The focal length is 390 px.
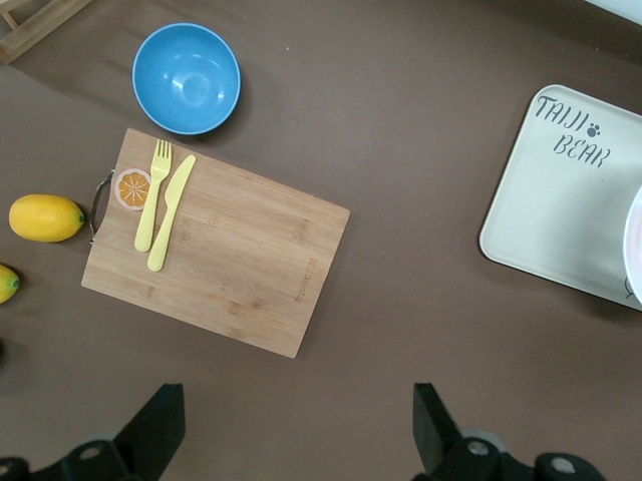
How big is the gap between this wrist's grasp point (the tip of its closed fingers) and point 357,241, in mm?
420

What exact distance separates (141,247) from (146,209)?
5.3 centimetres

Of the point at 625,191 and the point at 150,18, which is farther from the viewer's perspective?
the point at 625,191

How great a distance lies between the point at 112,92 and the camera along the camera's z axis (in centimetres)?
53.7

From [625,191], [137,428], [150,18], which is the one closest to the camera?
[137,428]

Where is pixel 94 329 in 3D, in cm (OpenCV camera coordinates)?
(-34.3, 12.6, 57.6)

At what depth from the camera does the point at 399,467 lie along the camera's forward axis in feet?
2.04

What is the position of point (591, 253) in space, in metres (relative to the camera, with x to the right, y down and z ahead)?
(0.406, 0.012, 0.586)

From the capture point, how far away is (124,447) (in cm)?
11.3

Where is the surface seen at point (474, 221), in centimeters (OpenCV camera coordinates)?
(22.4, -3.4, 57.7)

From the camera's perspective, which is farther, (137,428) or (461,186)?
(461,186)

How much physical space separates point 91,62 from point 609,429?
3.146 ft

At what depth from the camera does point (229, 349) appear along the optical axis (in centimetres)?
58.7

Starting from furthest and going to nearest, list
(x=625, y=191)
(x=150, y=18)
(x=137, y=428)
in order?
(x=625, y=191), (x=150, y=18), (x=137, y=428)

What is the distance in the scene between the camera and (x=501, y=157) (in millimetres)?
566

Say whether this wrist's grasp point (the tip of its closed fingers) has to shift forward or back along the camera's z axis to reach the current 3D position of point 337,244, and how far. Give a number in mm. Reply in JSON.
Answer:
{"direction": "forward", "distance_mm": 398}

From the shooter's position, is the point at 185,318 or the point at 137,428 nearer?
the point at 137,428

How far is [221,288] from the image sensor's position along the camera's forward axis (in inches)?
22.27

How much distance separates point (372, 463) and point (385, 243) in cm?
35.6

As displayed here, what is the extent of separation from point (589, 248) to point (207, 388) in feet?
2.04

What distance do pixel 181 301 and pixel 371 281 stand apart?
28.2 centimetres

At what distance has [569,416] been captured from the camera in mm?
618

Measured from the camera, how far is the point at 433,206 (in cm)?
57.2

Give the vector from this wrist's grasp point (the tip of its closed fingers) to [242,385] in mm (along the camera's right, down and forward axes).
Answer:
(-115, 153, 431)

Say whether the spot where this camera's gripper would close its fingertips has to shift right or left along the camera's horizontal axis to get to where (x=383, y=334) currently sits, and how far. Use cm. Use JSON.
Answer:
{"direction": "right", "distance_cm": 10.1}

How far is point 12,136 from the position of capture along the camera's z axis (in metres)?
0.54

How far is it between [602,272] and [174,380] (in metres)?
0.68
